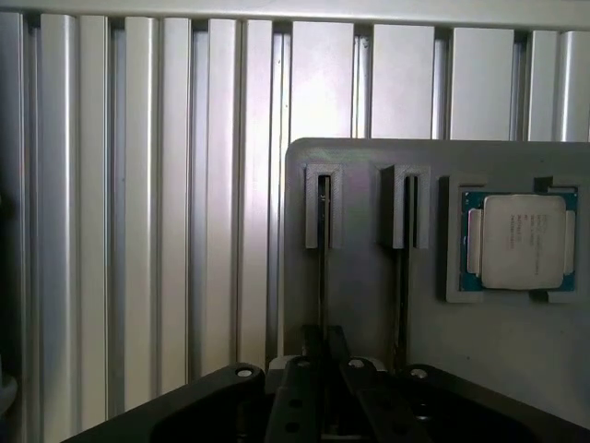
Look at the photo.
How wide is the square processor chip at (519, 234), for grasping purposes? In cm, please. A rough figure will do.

Approx. 5 centimetres

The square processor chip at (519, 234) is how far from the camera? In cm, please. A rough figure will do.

Approx. 16 centimetres

